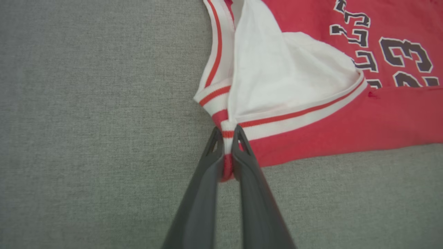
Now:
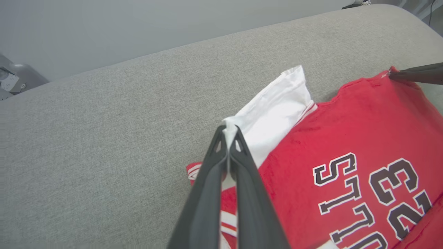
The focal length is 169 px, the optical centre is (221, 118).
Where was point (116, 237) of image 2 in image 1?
[118, 28]
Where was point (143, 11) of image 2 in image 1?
out of view
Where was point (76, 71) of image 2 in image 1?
out of view
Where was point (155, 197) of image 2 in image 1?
[170, 11]
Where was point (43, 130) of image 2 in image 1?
out of view
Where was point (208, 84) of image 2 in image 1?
out of view
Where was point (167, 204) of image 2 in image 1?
[181, 21]
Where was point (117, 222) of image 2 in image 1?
[124, 18]
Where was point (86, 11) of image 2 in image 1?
out of view
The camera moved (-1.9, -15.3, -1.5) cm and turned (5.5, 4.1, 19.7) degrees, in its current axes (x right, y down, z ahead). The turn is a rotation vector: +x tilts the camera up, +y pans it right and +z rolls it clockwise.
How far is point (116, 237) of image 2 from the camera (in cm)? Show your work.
Same point in image 1: (118, 28)
Lens distortion: too large to triangulate
Estimated depth ≈ 16.7 cm
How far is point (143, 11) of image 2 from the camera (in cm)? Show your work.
Same point in image 1: out of view, so can't triangulate
Estimated depth ≈ 41.1 cm
